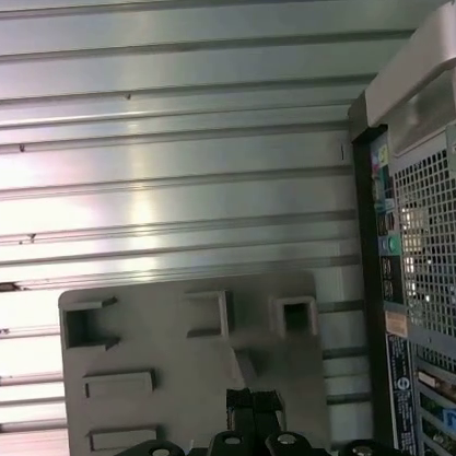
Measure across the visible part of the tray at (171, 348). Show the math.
Physical size ≈ 21.7 cm
Edge pixels: (64, 382), (322, 356)
Size in the image = √((322 − 64)² + (382 − 356)²) = 259 px
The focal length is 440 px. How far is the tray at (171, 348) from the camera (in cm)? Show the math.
Depth = focal length × physical size / size in the image = 440 × 21.7 / 259 = 36.9 cm
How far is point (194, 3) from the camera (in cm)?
38.1
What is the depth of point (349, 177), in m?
0.378
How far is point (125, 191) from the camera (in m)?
0.374
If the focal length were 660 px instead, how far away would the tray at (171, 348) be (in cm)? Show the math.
Depth = focal length × physical size / size in the image = 660 × 21.7 / 259 = 55.3 cm
